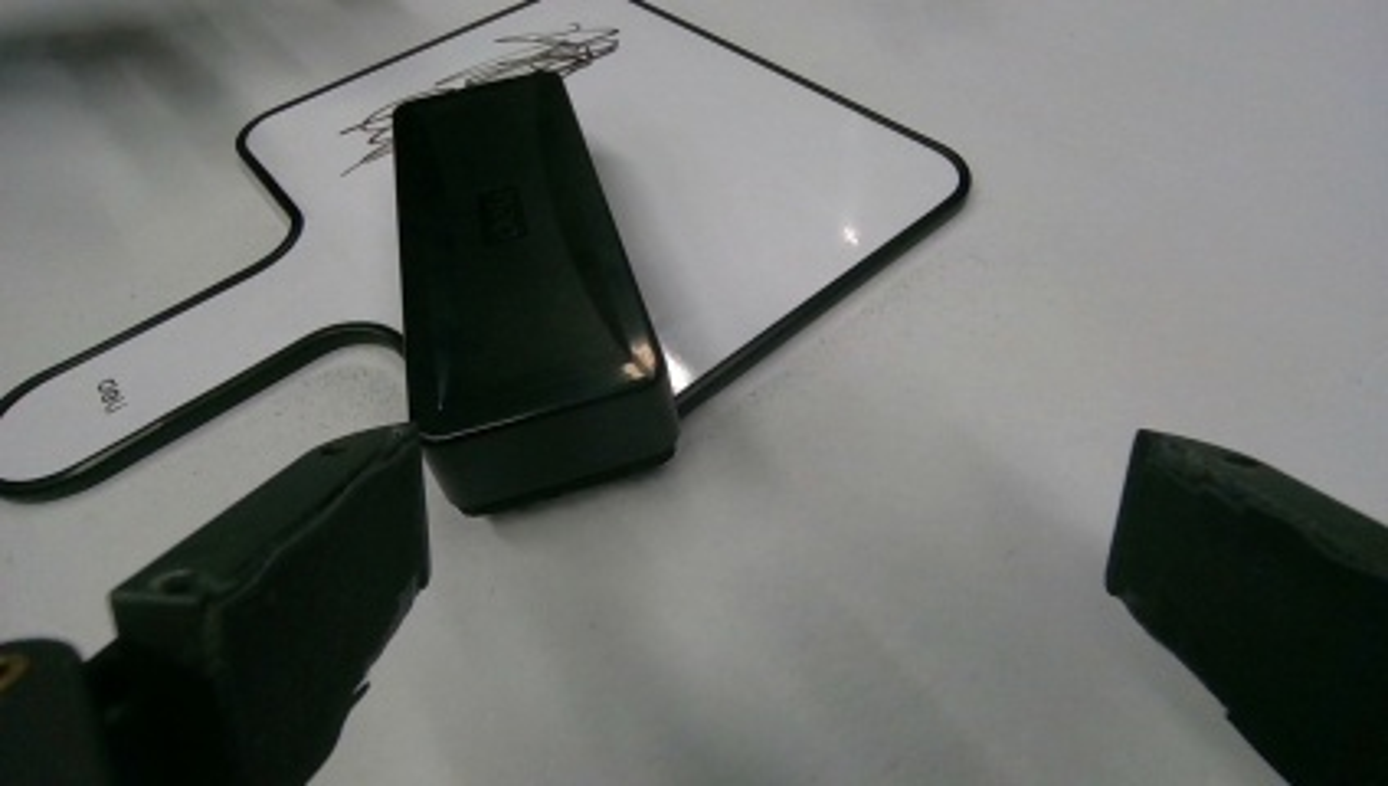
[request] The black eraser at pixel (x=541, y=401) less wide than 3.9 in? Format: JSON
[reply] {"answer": true}
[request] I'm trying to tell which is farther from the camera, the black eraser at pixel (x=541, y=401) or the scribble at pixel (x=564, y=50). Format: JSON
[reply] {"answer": "scribble"}
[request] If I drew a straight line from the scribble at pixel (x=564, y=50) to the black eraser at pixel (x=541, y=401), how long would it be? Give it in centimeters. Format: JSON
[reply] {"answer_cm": 19.1}
